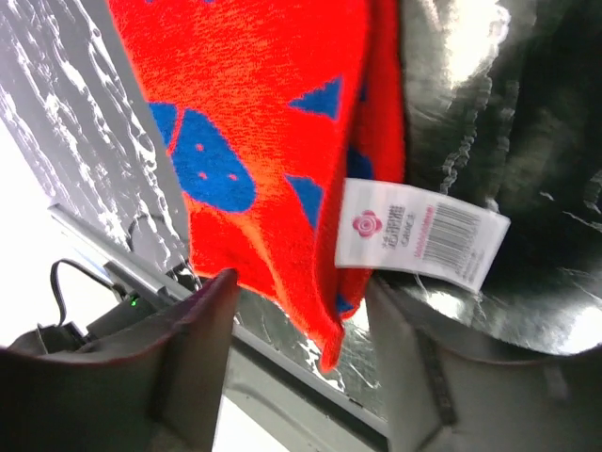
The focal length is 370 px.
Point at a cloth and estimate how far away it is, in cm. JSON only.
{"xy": [273, 94], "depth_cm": 12.2}
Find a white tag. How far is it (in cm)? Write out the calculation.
Location: (396, 226)
Edges: (340, 220), (498, 248)
Span in pixels = sqrt((498 - 340)^2 + (248 - 220)^2) = 160 px
Real span ≈ 4.8 cm
Distance = focal length * real span / span in pixels = 370 * 4.8 / 160 = 11.1 cm
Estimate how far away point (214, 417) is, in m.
0.110
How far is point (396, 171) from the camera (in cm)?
11.1
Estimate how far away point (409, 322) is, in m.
0.090
